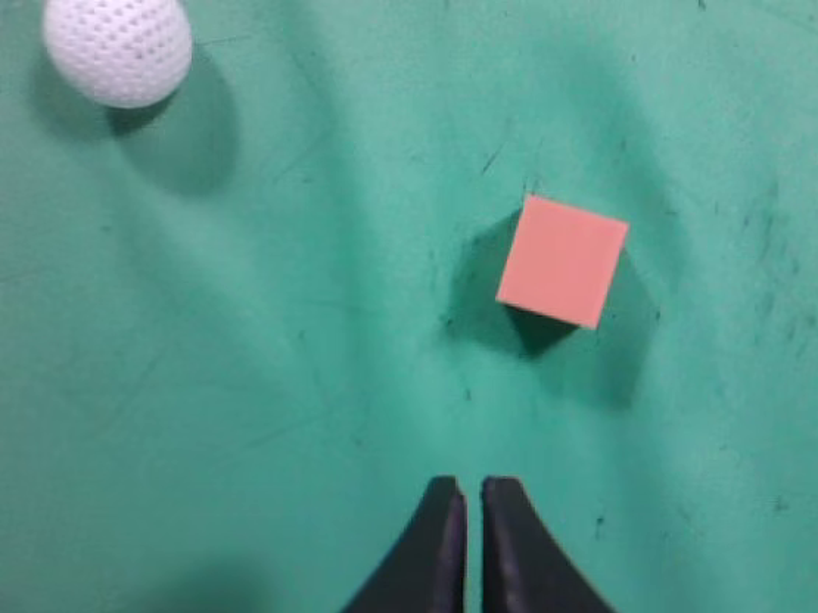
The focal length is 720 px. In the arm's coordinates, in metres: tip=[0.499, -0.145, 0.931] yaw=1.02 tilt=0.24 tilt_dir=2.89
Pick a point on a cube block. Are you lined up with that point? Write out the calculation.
Cube block: pixel (560, 261)
Where the gripper would land: (487, 331)
Gap right in the picture ≈ 0.022 m
Gap up in the picture ≈ 0.027 m
Picture right, in the arm's axes = (cos(yaw), sin(yaw)) = (cos(1.02), sin(1.02)) = (0.523, 0.852)
Picture up, in the arm's axes = (-sin(yaw), cos(yaw)) = (-0.852, 0.523)
Move = gap right * picture right + gap up * picture up = 0.022 * (0.523, 0.852) + 0.027 * (-0.852, 0.523) = (-0.011, 0.033) m
Goal = tip + move = (0.499, -0.145) + (-0.011, 0.033) = (0.488, -0.112) m
Length of the move = sqrt((-0.011)^2 + 0.033^2) = 0.035 m
Lined up (within 0.02 m)? 0.035 >= 0.02, so no
